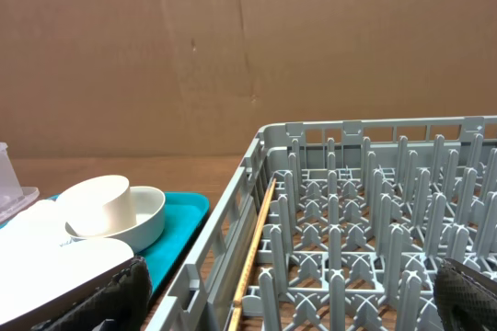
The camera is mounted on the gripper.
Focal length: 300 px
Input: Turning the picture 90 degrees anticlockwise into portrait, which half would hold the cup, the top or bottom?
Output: Bottom.
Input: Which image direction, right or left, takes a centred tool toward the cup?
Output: Left.
